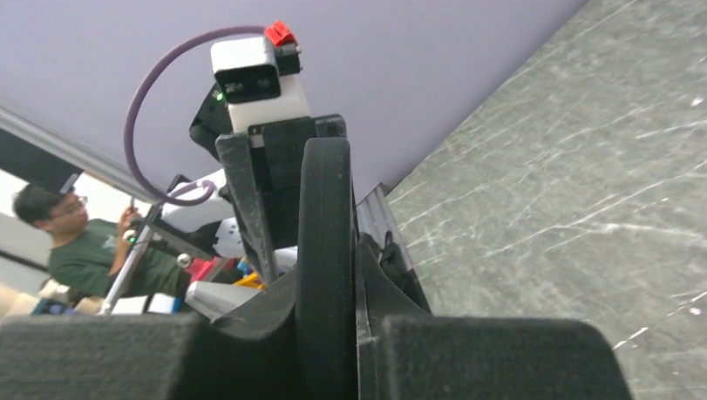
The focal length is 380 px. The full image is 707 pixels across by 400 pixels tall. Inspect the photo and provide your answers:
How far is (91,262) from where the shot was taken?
161.6 centimetres

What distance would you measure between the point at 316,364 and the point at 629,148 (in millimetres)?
550

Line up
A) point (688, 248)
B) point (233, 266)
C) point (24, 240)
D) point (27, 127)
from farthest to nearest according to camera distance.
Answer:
point (24, 240)
point (233, 266)
point (27, 127)
point (688, 248)

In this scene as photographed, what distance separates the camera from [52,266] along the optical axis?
1583mm

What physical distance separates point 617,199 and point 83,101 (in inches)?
33.90

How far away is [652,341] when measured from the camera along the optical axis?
0.359 metres

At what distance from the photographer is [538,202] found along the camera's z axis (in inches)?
21.18

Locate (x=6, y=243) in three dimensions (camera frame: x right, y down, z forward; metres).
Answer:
(-2.503, 0.314, 2.708)

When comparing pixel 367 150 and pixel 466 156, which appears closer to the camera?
pixel 466 156

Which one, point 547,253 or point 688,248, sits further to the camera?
point 547,253

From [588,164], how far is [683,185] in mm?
114

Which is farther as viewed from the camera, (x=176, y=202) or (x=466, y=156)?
(x=466, y=156)

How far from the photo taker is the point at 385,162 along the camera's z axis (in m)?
0.851

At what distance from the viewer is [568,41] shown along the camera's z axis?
26.20 inches

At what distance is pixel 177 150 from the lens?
0.754 meters

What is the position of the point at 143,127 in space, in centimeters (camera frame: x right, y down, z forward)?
(-40.1, -13.8, 71.9)

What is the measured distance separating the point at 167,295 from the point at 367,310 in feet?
6.596

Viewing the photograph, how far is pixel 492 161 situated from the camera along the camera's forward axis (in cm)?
65.3

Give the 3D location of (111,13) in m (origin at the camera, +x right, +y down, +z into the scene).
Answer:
(-0.397, -0.306, 0.617)

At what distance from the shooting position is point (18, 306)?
2253 millimetres

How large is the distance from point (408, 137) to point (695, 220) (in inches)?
20.62

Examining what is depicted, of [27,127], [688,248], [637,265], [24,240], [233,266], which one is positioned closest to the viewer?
[688,248]

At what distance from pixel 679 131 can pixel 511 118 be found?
26.2 centimetres
